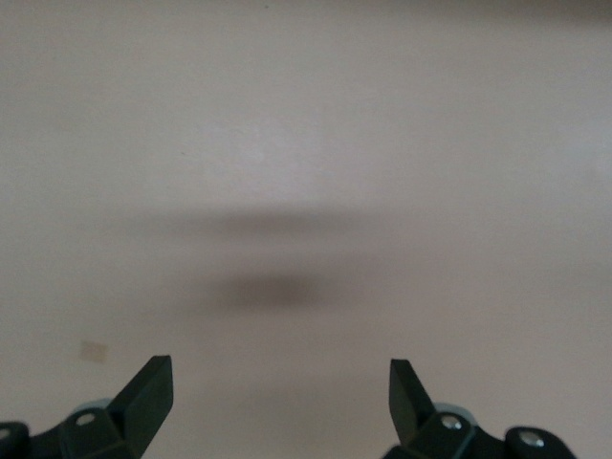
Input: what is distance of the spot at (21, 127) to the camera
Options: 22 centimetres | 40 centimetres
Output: 40 centimetres
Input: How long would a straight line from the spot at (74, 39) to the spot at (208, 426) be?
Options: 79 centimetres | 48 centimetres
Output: 48 centimetres
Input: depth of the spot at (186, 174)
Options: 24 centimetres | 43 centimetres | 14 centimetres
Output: 43 centimetres
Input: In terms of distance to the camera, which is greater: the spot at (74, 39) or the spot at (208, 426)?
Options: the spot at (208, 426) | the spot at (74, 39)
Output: the spot at (208, 426)
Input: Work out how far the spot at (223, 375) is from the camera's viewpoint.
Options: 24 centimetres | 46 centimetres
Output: 46 centimetres
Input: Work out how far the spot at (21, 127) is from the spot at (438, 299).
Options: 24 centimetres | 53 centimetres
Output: 53 centimetres
